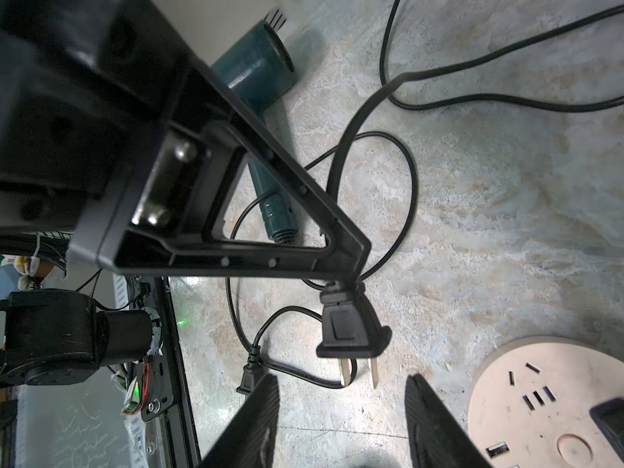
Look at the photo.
Q: To help a person at the camera spot the two-prong plug located at (356, 337), should I tell them it's left or right of the black plug located at (252, 370)?
A: Right
Q: A bar sliding in from the right side of the image would reach which one last, the two-prong plug located at (356, 337) or the black plug located at (252, 370)?
A: The black plug
Q: For the black plug located at (252, 370) and the two-prong plug located at (356, 337) to be equally far from the camera by moving only the two-prong plug located at (356, 337), should the two-prong plug located at (356, 337) go toward the camera or away from the camera?
A: Away from the camera
